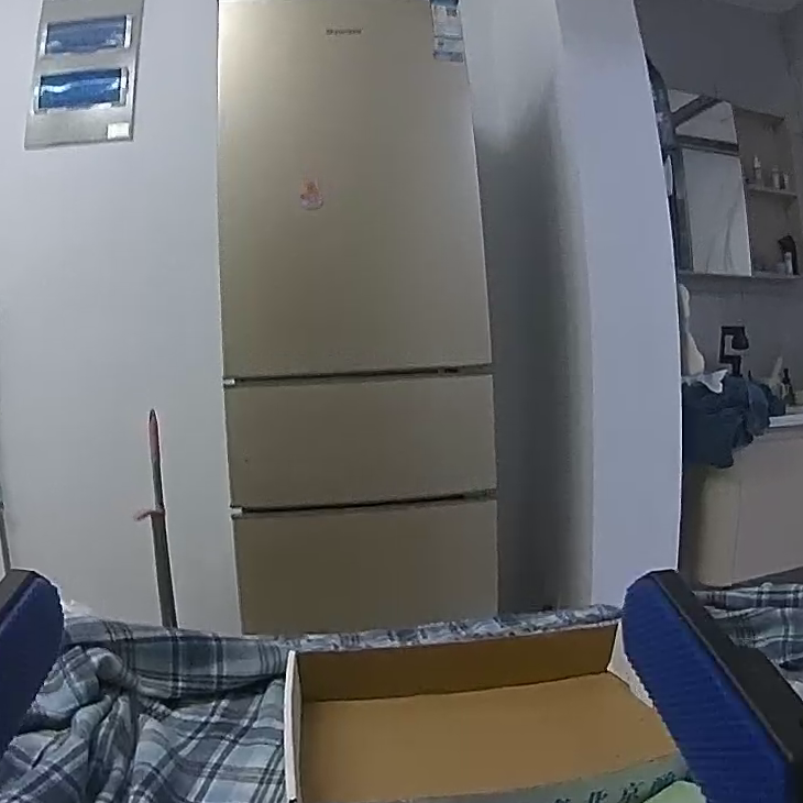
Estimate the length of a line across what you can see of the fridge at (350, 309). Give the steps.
True size ≈ 51.2 cm
Opposite edges: (222, 316), (486, 303)
Size in the image = √((486 - 222)² + (316 - 303)²) = 264 px
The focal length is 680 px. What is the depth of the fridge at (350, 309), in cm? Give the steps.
Depth = focal length · true size / size in the image = 680 · 51.2 / 264 = 131.9 cm
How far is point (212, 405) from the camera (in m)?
1.744
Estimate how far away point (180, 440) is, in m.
1.734
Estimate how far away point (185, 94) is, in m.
1.751
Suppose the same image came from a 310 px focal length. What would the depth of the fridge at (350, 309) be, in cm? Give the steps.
Depth = focal length · true size / size in the image = 310 · 51.2 / 264 = 60.1 cm
